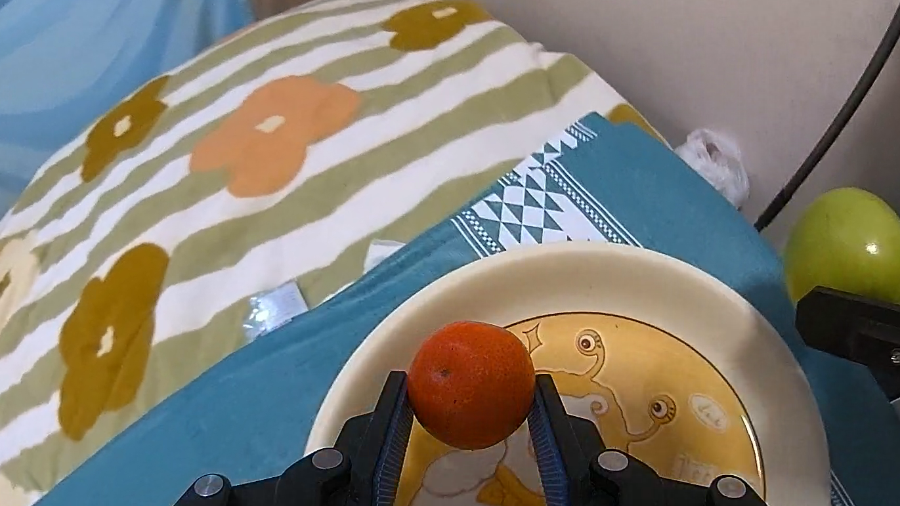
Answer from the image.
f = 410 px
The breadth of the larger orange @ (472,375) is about 1.3 inches.
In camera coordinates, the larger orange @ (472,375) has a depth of 3.9 inches.
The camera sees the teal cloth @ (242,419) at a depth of 6.0 inches.
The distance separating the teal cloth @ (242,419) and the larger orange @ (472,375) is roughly 4.8 inches.
